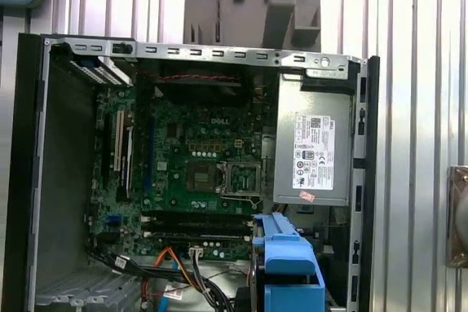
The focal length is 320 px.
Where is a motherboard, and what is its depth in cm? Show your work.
Pixel: (178, 169)
Opposite edges: (94, 168), (261, 181)
Apparent size = sqrt((261 - 94)^2 + (181 - 168)^2) = 168 px
True size: about 24.4 cm
Distance from the camera = focal length * true size / apparent size = 320 * 24.4 / 168 = 46.5 cm
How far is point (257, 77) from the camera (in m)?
0.363
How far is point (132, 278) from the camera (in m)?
0.418
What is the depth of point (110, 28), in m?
0.492
